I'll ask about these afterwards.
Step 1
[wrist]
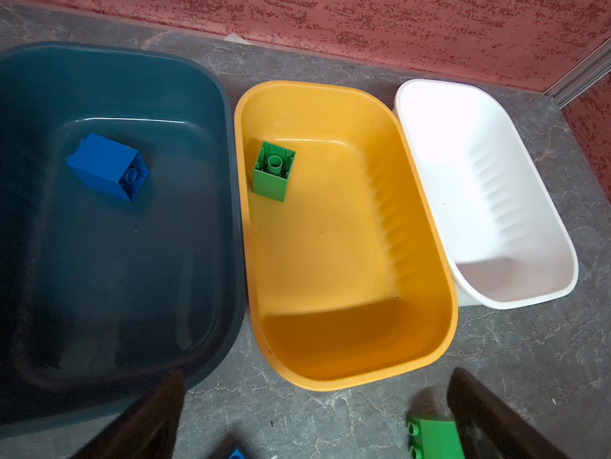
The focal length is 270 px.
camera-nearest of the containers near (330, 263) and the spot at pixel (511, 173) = The containers near (330, 263).
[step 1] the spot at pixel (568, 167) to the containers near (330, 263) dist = 0.458 meters.
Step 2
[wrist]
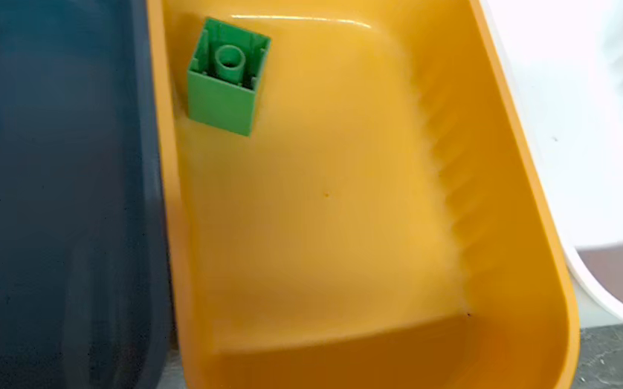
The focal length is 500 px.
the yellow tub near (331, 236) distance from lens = 0.261 meters.
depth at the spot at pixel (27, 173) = 0.237 meters.
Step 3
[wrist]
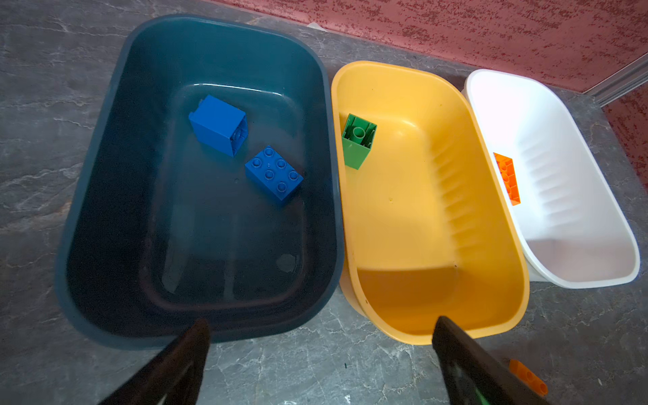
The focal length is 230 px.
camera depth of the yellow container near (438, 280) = 0.241 meters.
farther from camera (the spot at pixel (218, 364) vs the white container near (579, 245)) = The white container near (579, 245).
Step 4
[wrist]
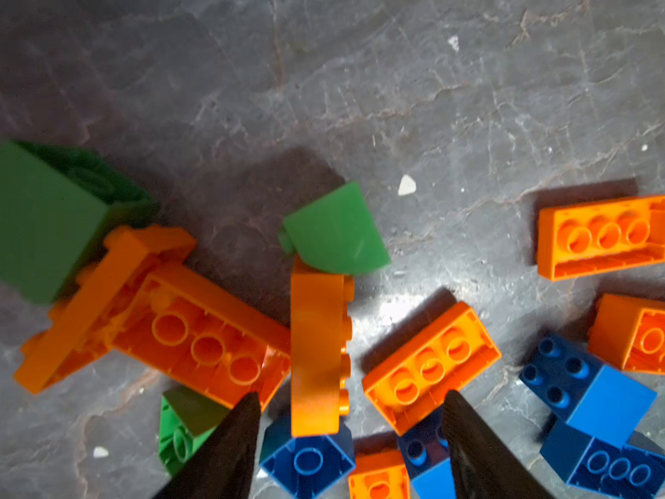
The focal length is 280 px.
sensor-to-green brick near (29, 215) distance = 0.093 meters.
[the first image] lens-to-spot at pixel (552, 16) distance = 0.398 meters.
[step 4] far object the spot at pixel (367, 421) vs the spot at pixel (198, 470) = The spot at pixel (367, 421).
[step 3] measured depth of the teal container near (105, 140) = 0.151 meters.
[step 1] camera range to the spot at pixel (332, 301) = 0.252 meters.
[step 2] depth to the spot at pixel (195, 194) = 0.250 meters.
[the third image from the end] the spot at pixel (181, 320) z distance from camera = 0.169 meters.
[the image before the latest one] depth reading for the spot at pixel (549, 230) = 0.304 meters.
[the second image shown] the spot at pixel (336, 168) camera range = 0.277 meters.
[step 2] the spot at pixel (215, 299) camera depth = 0.234 meters.
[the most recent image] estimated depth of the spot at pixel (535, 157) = 0.130 meters.
